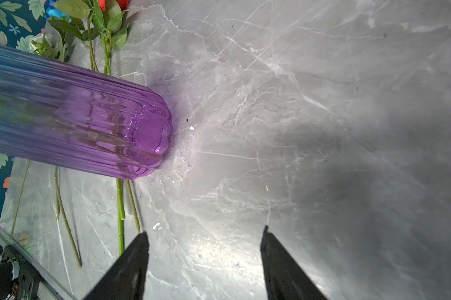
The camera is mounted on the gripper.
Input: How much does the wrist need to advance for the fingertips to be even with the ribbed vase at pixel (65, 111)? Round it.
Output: 9 cm.
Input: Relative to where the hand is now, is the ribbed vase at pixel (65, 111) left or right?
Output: Left.
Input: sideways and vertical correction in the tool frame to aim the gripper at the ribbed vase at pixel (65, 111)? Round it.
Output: 11 cm left, then 3 cm up.
